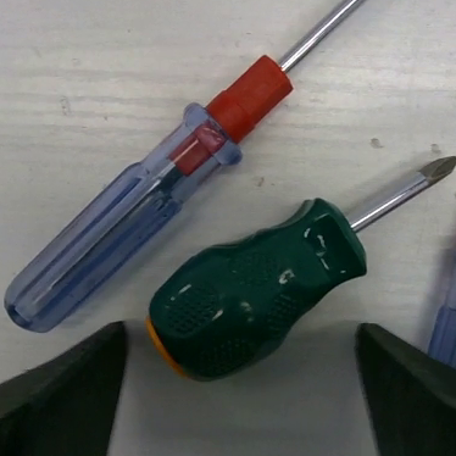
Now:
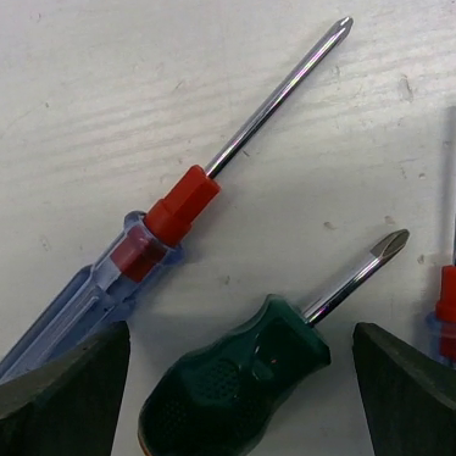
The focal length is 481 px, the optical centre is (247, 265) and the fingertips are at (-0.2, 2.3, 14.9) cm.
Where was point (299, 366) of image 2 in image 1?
[337, 269]
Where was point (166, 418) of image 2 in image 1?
[188, 303]
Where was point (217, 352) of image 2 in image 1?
[251, 244]
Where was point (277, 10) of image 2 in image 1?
out of view
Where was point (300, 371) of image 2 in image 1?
[336, 275]
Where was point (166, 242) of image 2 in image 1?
[230, 136]
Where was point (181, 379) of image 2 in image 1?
[210, 265]
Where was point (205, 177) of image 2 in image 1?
[279, 70]
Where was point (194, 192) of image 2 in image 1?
[264, 85]
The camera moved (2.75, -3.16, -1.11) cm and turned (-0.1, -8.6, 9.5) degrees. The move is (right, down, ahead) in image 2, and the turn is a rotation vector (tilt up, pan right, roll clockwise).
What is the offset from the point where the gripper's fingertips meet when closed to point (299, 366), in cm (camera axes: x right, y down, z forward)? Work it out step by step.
In image 1: (337, 269)
Lens distortion: small
Without the rotation = (337, 269) rotated by (0.1, 8.6, -9.5) degrees = (413, 247)
Disparity in y = 247 - 366 = -119 px
Pixels from centre = 247 - 265 = -18 px
Depth = (focal length * move down - pixels from centre * move ahead) / disparity = (481 * (-3.16) - (-18) * (-1.11)) / (-119) = (-1519.96 - 19.98) / (-119) = -1539.94 / (-119) = 12.9 cm
Right of the camera = (x - centre x) * depth / focal length = (299 - 247) * 12.9 / 481 = 1.4 cm
Down from the camera = (y - centre y) * depth / focal length = (366 - 265) * 12.9 / 481 = 2.7 cm
From the fingertips = (right, down, depth) - fingertips = (1.4, 2.7, 12.9) - (-0.2, 2.3, 14.9) = (1.6, 0.4, -2.0) cm
Would the fingertips close on that exact spot? maybe
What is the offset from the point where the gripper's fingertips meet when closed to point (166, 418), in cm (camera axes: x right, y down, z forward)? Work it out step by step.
In image 1: (188, 303)
Lens distortion: small
Without the rotation = (188, 303) rotated by (0.1, 8.6, -9.5) degrees = (267, 305)
Disparity in y = 305 - 418 = -113 px
Pixels from centre = 305 - 265 = 40 px
Depth = (focal length * move down - pixels from centre * move ahead) / disparity = (481 * (-3.16) - 40 * (-1.11)) / (-113) = (-1519.96 - (-44.4)) / (-113) = -1475.56 / (-113) = 13.1 cm
Right of the camera = (x - centre x) * depth / focal length = (166 - 247) * 13.1 / 481 = -2.2 cm
Down from the camera = (y - centre y) * depth / focal length = (418 - 265) * 13.1 / 481 = 4.2 cm
From the fingertips = (right, down, depth) - fingertips = (-2.2, 4.2, 13.1) - (-0.2, 2.3, 14.9) = (-2.0, 1.9, -1.8) cm
Would the fingertips close on that exact spot? maybe
